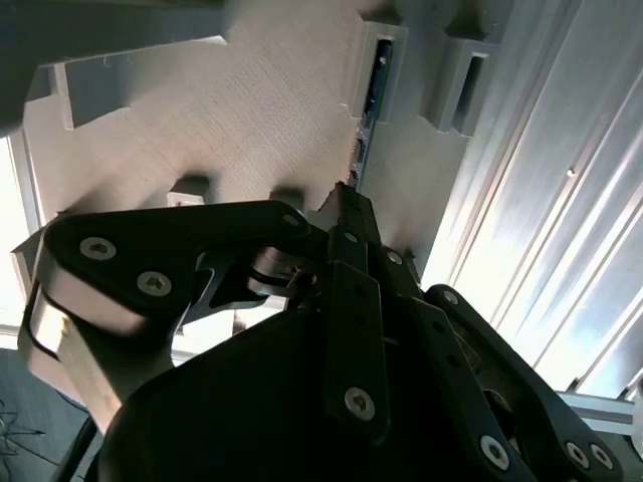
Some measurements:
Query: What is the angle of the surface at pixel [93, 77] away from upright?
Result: 1 degree
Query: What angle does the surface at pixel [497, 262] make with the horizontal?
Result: 0 degrees
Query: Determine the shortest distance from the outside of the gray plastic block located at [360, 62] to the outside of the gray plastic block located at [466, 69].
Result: 0.8 in
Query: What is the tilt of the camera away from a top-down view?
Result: 30 degrees
